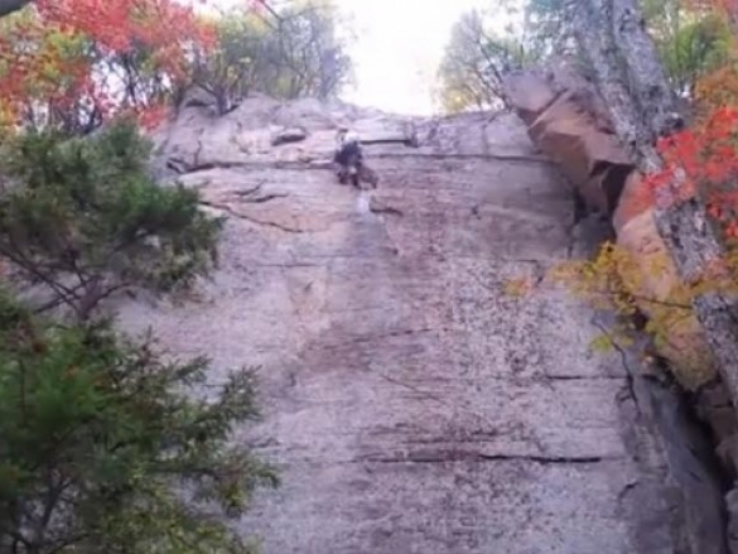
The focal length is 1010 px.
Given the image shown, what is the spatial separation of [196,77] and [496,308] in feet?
20.8

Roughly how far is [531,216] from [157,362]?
665 cm

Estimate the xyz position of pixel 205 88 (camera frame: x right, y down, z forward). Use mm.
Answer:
(-2369, -2718, 14707)

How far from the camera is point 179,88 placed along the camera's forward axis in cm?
1467

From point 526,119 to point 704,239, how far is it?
4969 millimetres

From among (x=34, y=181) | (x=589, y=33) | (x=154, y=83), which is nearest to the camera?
(x=34, y=181)

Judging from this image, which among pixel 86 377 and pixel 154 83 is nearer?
pixel 86 377

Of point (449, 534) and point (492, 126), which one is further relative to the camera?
point (492, 126)

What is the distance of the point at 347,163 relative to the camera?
12689 mm

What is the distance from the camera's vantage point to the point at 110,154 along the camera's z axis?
8398mm

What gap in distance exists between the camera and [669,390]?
1017cm

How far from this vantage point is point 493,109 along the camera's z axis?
50.0ft

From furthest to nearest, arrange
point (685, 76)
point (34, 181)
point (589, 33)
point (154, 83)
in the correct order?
point (154, 83)
point (685, 76)
point (589, 33)
point (34, 181)

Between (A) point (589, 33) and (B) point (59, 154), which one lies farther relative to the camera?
(A) point (589, 33)

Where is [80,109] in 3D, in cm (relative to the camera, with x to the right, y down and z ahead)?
(-390, -227, 1381)

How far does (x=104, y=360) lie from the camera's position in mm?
5632

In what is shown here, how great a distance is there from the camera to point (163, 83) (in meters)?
14.7

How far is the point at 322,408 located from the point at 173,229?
8.74 ft

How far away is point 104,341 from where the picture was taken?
611 cm

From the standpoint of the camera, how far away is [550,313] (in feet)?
35.5

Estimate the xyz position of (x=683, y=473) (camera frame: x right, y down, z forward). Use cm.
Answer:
(297, 186, 946)

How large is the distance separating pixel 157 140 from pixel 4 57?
558 centimetres

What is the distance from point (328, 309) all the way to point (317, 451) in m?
1.87
